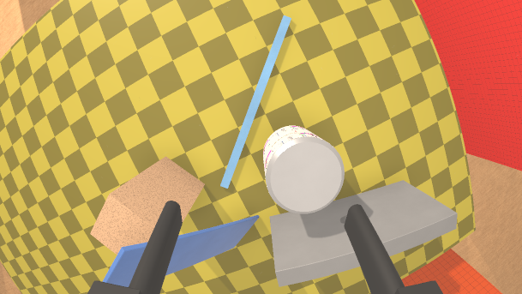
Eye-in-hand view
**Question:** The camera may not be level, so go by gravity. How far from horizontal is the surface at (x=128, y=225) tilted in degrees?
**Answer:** 0

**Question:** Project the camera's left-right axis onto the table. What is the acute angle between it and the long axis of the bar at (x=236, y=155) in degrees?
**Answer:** 69

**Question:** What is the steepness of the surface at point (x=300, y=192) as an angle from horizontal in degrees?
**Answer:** 0

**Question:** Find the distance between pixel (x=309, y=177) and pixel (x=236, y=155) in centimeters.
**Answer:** 13

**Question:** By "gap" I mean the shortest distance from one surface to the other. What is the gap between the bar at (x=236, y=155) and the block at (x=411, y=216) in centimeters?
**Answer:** 7

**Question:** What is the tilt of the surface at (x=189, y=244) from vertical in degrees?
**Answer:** 28

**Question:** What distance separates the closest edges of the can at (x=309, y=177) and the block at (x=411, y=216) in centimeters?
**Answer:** 4

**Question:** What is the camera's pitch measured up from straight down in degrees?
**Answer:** 10

